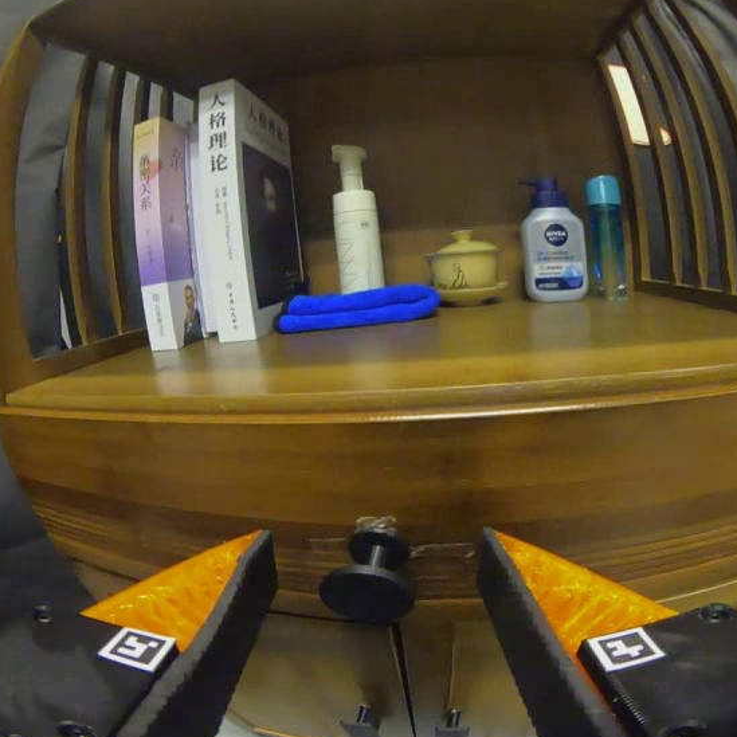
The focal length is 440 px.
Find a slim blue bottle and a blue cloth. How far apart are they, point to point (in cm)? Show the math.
Slim blue bottle: pixel (606, 223), depth: about 37.4 cm
Blue cloth: pixel (396, 304), depth: about 36.5 cm
Difference in the image plane: about 23.1 cm
Depth difference = 37.4 - 36.5 = 0.9 cm
Distance = sqrt(difference in the image plane^2 + depth difference^2) = sqrt(23.1^2 + 0.9^2) = 23.1 cm
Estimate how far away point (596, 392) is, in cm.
16.2
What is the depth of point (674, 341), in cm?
20.8
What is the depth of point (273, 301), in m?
0.388
